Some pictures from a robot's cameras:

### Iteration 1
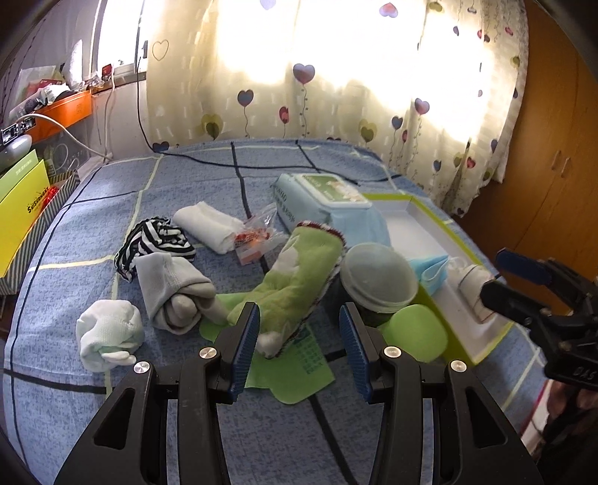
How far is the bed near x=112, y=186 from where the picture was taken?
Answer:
31.4 cm.
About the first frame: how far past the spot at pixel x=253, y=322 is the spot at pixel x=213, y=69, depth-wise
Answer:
27.5 cm.

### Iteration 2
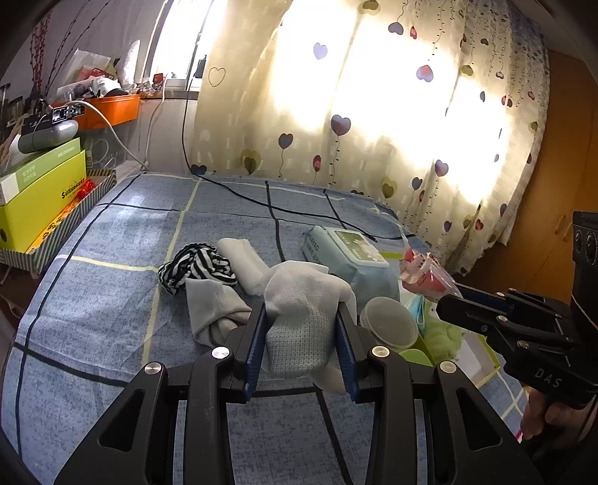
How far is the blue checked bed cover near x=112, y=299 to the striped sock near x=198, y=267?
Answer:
12.1 cm.
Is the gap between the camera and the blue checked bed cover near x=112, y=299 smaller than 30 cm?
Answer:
Yes.

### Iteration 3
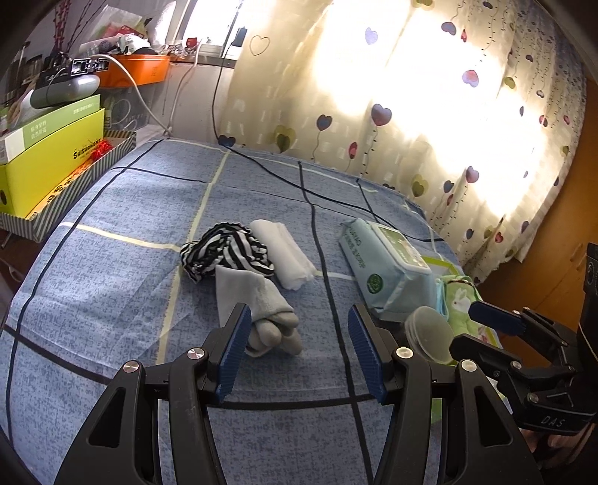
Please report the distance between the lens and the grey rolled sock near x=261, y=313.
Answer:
16.7 cm.
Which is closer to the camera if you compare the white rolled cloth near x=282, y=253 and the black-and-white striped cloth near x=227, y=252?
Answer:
The black-and-white striped cloth.
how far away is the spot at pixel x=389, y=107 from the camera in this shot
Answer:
51.5 cm.
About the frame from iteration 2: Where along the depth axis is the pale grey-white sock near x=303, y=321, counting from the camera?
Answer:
9.9 cm.
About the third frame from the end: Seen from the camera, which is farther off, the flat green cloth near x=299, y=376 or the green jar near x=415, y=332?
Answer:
The flat green cloth.

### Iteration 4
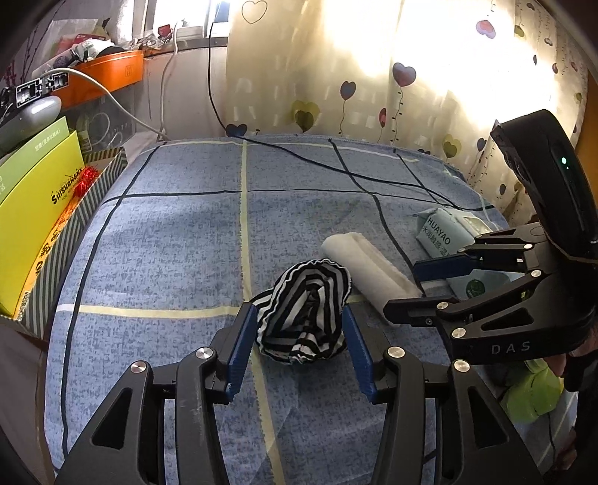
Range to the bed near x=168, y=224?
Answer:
21.0 cm.

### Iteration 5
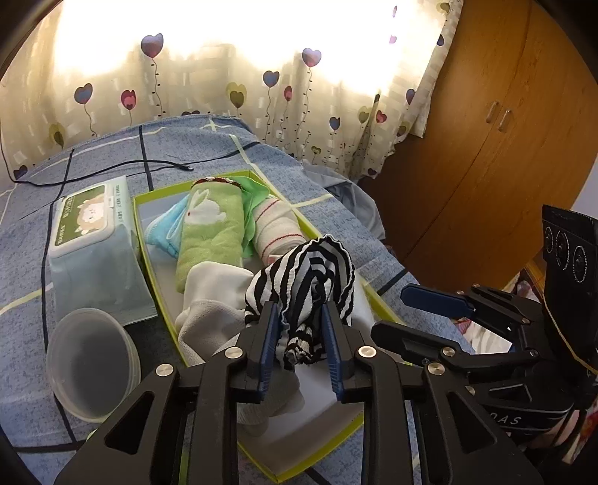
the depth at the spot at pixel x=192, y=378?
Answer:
6.7 cm.
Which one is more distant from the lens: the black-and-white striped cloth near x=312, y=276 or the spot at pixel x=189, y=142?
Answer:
The spot at pixel x=189, y=142.

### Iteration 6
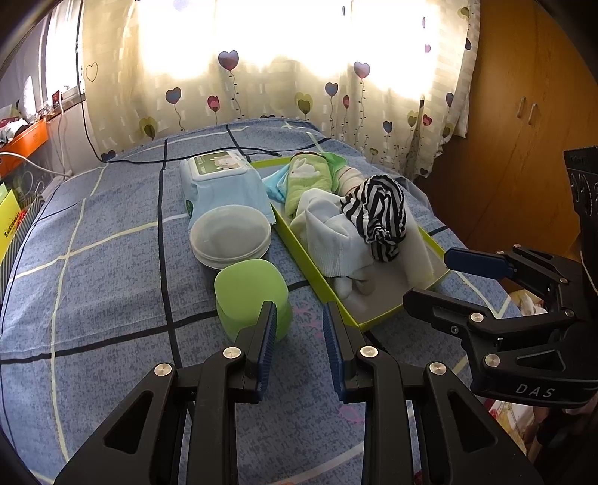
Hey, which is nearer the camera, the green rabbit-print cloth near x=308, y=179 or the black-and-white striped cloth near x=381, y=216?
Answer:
The black-and-white striped cloth.
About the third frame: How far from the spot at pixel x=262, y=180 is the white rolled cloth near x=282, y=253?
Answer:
21.5 cm.
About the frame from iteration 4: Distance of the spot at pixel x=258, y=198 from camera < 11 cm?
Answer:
No.
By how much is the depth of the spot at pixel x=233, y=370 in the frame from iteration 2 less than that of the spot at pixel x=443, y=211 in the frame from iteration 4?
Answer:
15.6 cm.
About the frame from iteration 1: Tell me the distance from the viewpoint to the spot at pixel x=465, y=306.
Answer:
23.8 cm.
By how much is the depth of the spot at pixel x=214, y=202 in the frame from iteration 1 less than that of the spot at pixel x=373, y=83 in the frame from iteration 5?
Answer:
29.1 cm.
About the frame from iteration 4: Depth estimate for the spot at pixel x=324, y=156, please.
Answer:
38.0 cm.
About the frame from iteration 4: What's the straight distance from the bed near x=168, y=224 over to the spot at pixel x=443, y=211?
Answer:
30.5 cm.
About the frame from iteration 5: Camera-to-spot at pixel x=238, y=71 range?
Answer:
42.5 cm.
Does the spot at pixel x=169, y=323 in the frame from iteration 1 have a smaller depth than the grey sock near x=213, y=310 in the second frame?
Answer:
Yes.
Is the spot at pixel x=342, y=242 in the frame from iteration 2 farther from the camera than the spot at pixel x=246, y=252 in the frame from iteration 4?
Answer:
Yes.
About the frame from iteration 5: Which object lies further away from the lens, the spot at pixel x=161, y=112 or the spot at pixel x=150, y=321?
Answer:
The spot at pixel x=161, y=112.
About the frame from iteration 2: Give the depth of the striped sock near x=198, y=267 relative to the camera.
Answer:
21.8 cm.
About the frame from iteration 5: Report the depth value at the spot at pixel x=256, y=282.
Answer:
13.7 cm.
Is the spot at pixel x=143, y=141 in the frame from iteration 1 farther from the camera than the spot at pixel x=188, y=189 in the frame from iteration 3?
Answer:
Yes.
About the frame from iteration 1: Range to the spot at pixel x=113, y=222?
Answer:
25.2 cm.
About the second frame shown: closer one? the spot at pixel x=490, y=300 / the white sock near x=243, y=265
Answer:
The spot at pixel x=490, y=300.
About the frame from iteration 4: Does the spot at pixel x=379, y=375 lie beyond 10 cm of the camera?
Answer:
No.
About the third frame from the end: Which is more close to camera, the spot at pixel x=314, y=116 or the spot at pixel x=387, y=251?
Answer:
The spot at pixel x=387, y=251.
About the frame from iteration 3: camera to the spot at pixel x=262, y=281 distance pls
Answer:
17.9 cm.
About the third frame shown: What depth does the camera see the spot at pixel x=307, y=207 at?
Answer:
37.5 cm.
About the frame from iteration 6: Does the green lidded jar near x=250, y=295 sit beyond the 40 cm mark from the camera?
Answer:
No.
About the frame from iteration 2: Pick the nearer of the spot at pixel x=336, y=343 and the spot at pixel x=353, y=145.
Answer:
The spot at pixel x=336, y=343.
